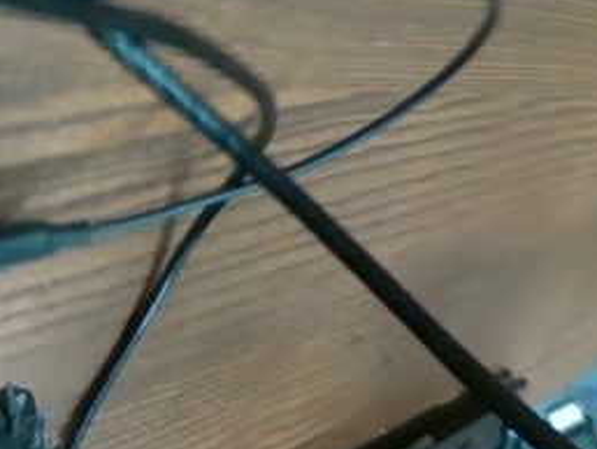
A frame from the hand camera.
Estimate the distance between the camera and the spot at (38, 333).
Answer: 10.3 inches
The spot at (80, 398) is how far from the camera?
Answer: 11.2 inches
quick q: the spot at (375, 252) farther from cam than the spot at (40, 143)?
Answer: Yes
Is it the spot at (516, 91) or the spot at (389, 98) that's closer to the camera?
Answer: The spot at (389, 98)
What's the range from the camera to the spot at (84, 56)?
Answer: 9.3 inches
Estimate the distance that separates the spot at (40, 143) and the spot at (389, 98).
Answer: 6.3 inches
